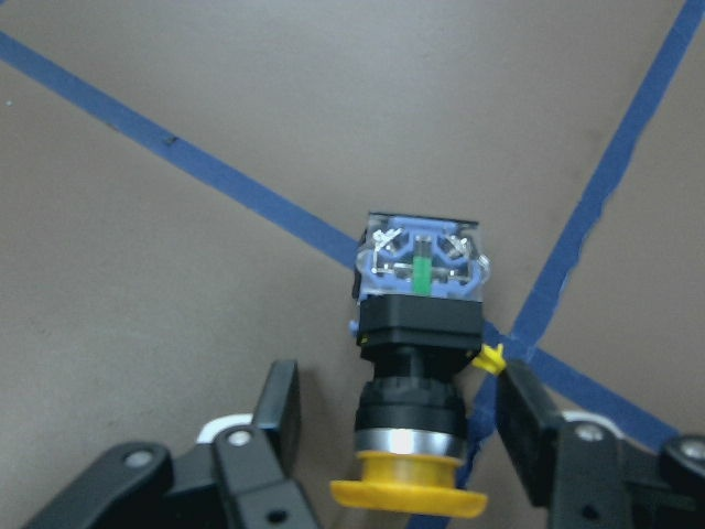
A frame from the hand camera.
How far off is pixel (560, 489) from whoever took this picture? Report lengths in metres. Leave out the unit. 0.083
Which lies at a shorter distance from the camera: pixel (685, 205) or pixel (47, 496)? pixel (47, 496)
Quick check: how far is pixel (47, 276) from pixel (560, 489)? Report lengths in metres. Leave out the unit. 0.158
Please identify which of pixel (411, 299) and pixel (8, 197) is nearest the camera. pixel (411, 299)
does the camera sit more than 0.34 metres from pixel (47, 276)
Answer yes or no. No.
Given 0.4 metres, is pixel (689, 309) nearer the camera than that? Answer yes or no. Yes.
